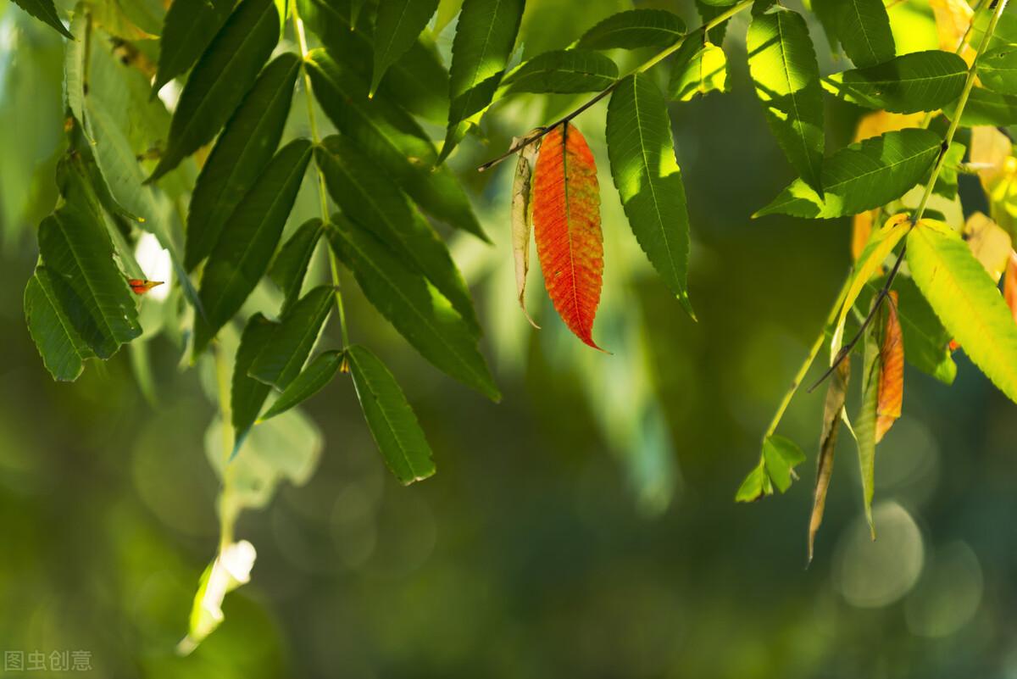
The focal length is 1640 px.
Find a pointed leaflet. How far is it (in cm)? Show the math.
Location: (647, 179)
Edge pixels: (627, 77), (691, 313)
Span in the image = √((691 - 627)² + (313 - 77)²) = 245 px
Physical span ≈ 8.1 cm
Depth = focal length · physical span / span in the image = 1640 · 8.1 / 245 = 54.2 cm
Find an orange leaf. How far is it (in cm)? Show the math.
Location: (569, 229)
Edge pixels: (561, 125), (580, 338)
Span in the image = √((580 - 561)² + (338 - 125)²) = 214 px
Physical span ≈ 7.0 cm
Depth = focal length · physical span / span in the image = 1640 · 7.0 / 214 = 53.6 cm
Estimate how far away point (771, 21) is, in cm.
54.5
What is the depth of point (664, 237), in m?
0.531
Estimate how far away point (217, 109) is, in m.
0.619
